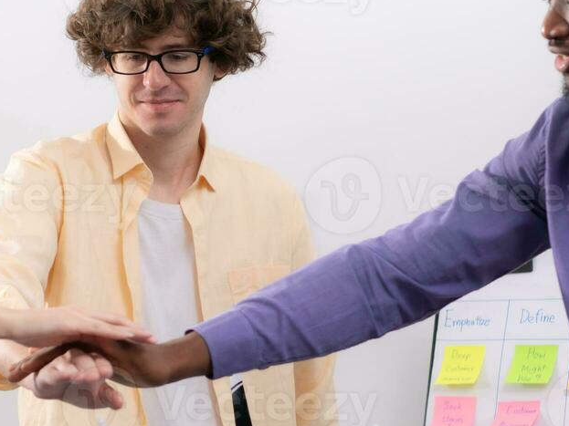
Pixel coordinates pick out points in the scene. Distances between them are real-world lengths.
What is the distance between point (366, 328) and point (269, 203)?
49cm

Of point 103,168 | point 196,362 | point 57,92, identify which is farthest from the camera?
point 57,92

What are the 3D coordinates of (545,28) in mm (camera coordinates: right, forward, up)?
(391, 1966, 277)

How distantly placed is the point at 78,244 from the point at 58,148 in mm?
209

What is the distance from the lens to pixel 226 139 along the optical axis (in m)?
3.53

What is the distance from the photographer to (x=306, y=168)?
3.55 meters

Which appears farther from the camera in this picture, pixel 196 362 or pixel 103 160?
pixel 103 160

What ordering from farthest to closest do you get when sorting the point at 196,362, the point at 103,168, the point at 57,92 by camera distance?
the point at 57,92 → the point at 103,168 → the point at 196,362

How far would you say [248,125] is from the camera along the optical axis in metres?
3.54

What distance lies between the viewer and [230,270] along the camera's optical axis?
250cm

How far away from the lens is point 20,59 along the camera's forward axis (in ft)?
11.4

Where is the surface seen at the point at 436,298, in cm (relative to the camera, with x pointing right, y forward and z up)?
(26, 226, -15)

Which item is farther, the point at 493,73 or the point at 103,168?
the point at 493,73

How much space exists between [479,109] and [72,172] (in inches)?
57.3

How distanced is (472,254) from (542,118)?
268 mm

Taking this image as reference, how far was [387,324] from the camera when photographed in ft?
7.41

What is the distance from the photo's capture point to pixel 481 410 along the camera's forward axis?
3398mm

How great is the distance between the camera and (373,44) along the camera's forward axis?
3569 millimetres

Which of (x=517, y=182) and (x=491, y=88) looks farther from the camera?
(x=491, y=88)

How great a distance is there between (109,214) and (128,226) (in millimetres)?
44

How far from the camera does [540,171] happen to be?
216cm

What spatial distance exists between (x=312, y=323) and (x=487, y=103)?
1.54 m

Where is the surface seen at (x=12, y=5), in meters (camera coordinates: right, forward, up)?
(-0.75, 3.48, 0.58)
